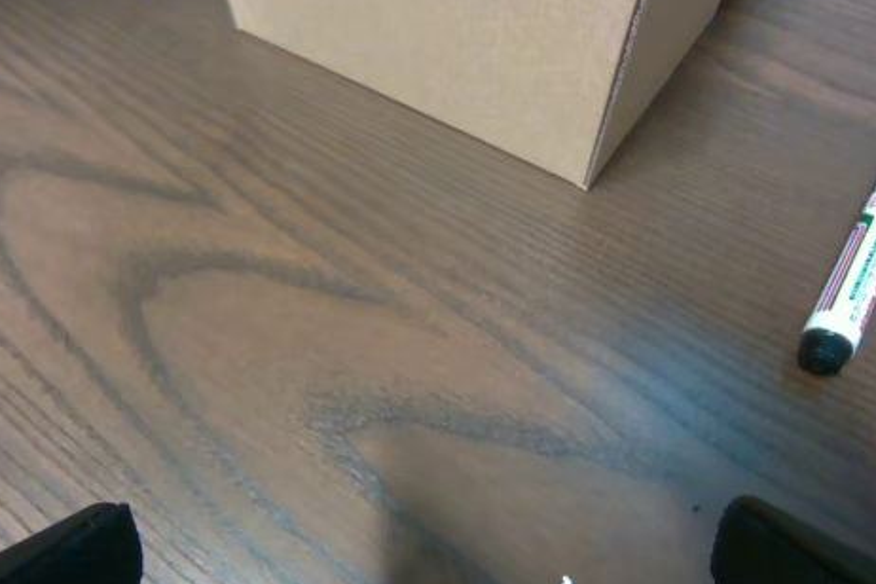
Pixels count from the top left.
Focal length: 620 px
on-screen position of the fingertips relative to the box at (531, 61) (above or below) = below
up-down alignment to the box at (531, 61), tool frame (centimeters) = up: 6.5
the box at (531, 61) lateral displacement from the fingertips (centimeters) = right: 3.7
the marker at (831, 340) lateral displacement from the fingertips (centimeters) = right: 12.9
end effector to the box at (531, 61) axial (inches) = 6.1
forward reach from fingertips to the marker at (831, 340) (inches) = 4.0
